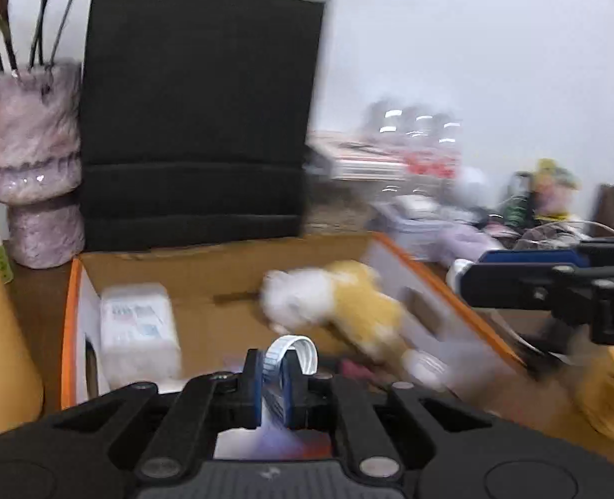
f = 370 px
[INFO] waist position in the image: Not in frame
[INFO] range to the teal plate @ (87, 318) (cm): Not in this picture
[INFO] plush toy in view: Yes
